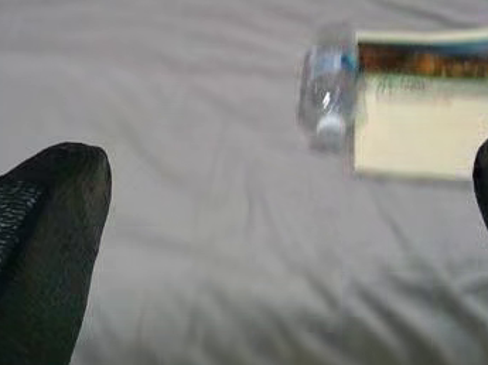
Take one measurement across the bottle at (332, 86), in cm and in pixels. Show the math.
Actual span ≈ 5.8 cm
Endpoints: (301, 84), (355, 89)
Span in the image = sqrt((355 - 301)^2 + (89 - 84)^2) = 54 px
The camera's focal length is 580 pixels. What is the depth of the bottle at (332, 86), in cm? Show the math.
Distance = focal length * actual span / span in the image = 580 * 5.8 / 54 = 62.3 cm
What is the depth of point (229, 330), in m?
0.433
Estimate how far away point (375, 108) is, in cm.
61.4
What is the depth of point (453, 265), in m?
0.473
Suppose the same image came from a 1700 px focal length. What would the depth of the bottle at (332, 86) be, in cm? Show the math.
Distance = focal length * actual span / span in the image = 1700 * 5.8 / 54 = 182.6 cm
